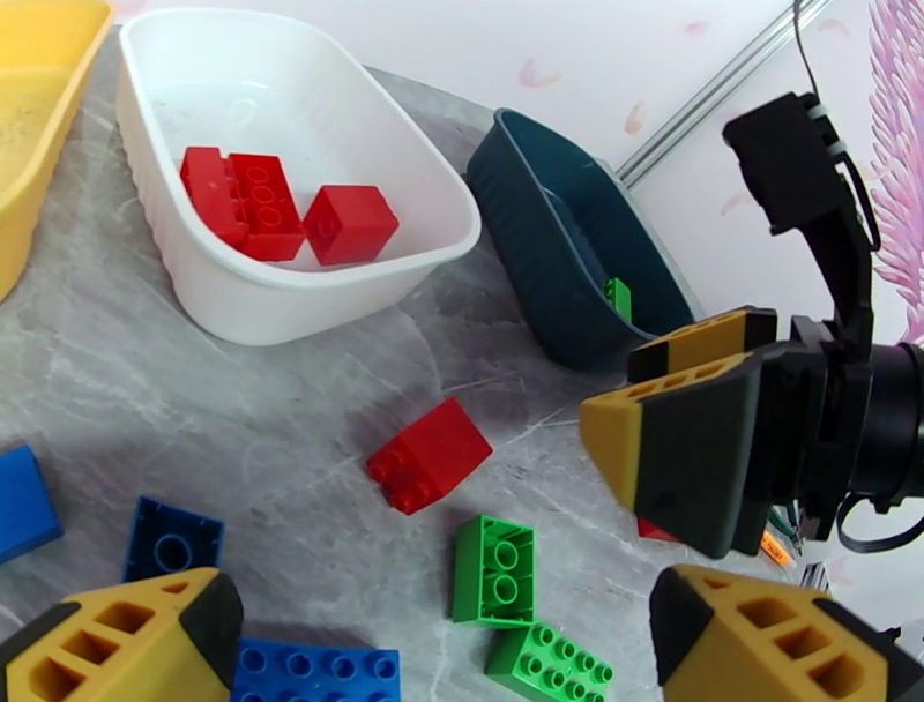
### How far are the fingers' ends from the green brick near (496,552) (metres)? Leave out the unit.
0.116

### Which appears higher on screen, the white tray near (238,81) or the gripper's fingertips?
the white tray near (238,81)

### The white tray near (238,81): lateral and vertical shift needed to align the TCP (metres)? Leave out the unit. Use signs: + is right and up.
-0.155, 0.137

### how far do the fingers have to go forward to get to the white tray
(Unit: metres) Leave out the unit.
0.291

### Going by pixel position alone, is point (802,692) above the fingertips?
no

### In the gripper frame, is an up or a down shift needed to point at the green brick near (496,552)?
down

